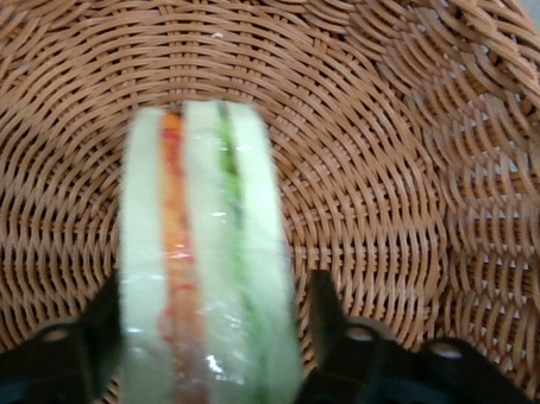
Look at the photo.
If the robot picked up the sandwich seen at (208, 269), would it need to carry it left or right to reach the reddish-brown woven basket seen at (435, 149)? Right.
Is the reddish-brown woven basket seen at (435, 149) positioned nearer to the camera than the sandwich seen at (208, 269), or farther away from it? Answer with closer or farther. Farther.
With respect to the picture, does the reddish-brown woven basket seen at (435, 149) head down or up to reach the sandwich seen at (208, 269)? Down.
